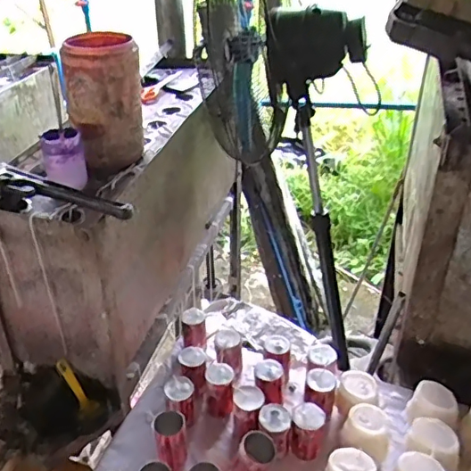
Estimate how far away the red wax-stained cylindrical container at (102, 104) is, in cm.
93.4
